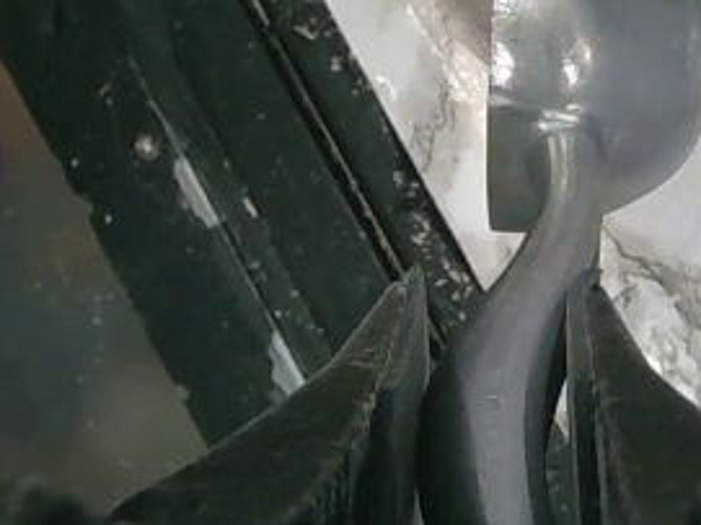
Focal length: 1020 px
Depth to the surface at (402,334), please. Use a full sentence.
The distance from the camera to the surface at (402,334) is 120 millimetres.

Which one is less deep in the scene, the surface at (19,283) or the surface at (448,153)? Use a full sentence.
In this photo, of the surface at (19,283) and the surface at (448,153), the one closer to the camera is the surface at (448,153).

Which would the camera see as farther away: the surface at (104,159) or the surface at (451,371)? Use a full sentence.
Between the surface at (451,371) and the surface at (104,159), the one that lies farther from the camera is the surface at (104,159).

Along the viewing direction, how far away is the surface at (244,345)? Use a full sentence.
The surface at (244,345) is at a depth of 500 millimetres.

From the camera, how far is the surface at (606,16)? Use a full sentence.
In camera coordinates, the surface at (606,16) has a depth of 162 millimetres.

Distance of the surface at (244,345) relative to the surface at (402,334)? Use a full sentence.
distance from the surface at (402,334) to the surface at (244,345) is roughly 385 millimetres

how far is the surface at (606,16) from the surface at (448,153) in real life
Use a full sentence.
The segment joining the surface at (448,153) and the surface at (606,16) has a length of 285 millimetres.

